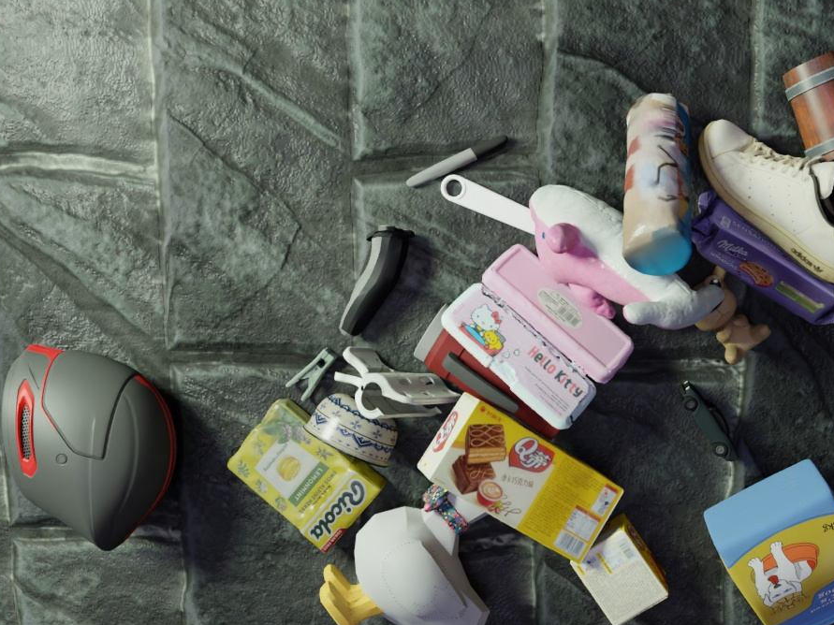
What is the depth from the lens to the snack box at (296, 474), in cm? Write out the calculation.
Opposite edges: (252, 429), (358, 518)
True size parallel to the image plane ≈ 18.0 cm
Size in the image = √((358 - 252)² + (518 - 429)²) = 138 px
Focal length ≈ 860 px
Distance from the camera = focal length × true size / size in the image = 860 × 18.0 / 138 = 112.2 cm
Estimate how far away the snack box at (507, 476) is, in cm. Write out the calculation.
Opposite edges: (438, 429), (602, 528)
True size parallel to the image plane ≈ 23.1 cm
Size in the image = √((602 - 438)² + (528 - 429)²) = 192 px
Distance from the camera = focal length × true size / size in the image = 860 × 23.1 / 192 = 103.5 cm
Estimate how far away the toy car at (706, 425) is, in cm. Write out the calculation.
Opposite edges: (684, 381), (734, 460)
True size parallel to the image plane ≈ 11.6 cm
Size in the image = √((734 - 684)² + (460 - 381)²) = 93 px
Distance from the camera = focal length × true size / size in the image = 860 × 11.6 / 93 = 107.3 cm
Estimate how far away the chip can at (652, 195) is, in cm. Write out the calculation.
Opposite edges: (657, 93), (657, 276)
True size parallel to the image plane ≈ 20.0 cm
Size in the image = 276 - 93 = 183 px
Distance from the camera = focal length × true size / size in the image = 860 × 20.0 / 183 = 94.0 cm
